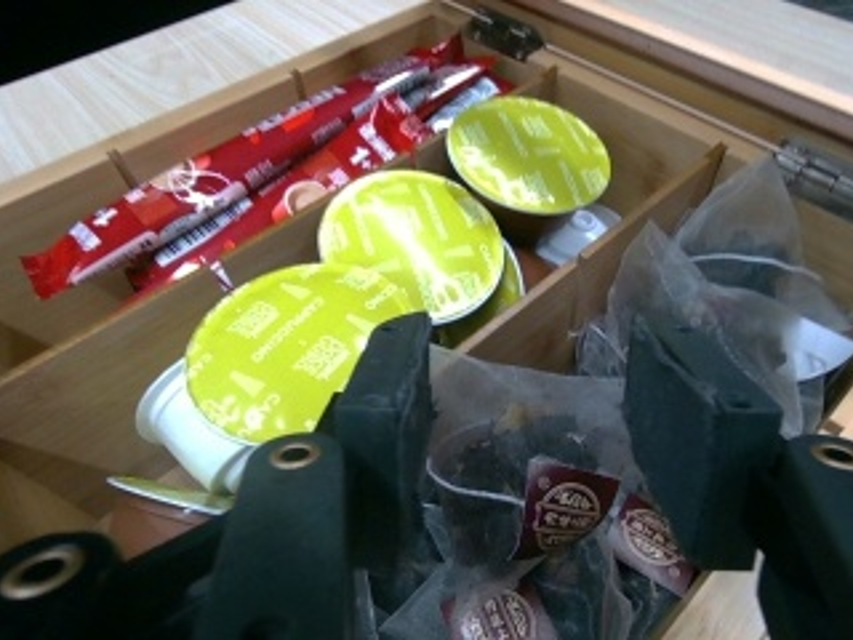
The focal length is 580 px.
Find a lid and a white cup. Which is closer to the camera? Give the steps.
Lid: at (278, 342), depth ≈ 13.0 cm
White cup: at (171, 425), depth ≈ 15.2 cm
Compare the depths: 13.0 < 15.2
Closer: lid
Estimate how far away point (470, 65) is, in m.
0.220
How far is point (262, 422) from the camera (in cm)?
11.8
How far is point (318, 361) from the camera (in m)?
0.127
